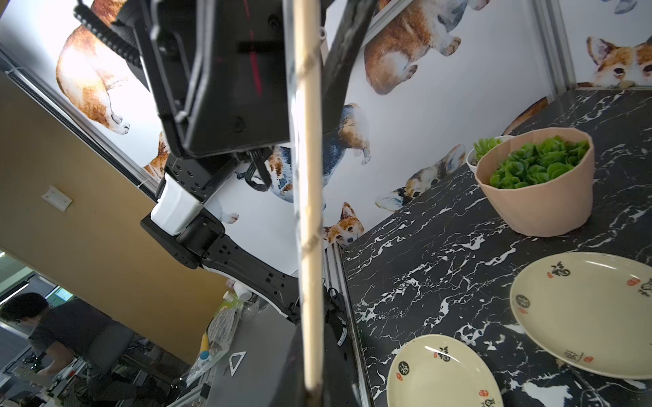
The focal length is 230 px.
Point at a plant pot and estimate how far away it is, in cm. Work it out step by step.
Pixel: (546, 209)
Edges: (535, 130), (535, 236)
Size in the image = 236 - 130 = 106 px
Physical size ≈ 16.2 cm
Depth = focal length · physical size / size in the image = 230 · 16.2 / 106 = 35.2 cm
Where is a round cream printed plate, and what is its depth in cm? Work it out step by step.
Pixel: (580, 297)
Edges: (581, 252), (581, 368)
Size in the image = 368 - 252 = 116 px
Physical size ≈ 14.4 cm
Depth = focal length · physical size / size in the image = 230 · 14.4 / 116 = 28.6 cm
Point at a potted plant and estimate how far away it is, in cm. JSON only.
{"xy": [483, 144], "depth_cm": 44.1}
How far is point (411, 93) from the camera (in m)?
0.590
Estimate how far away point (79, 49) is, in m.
0.519
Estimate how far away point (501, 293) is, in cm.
36.0
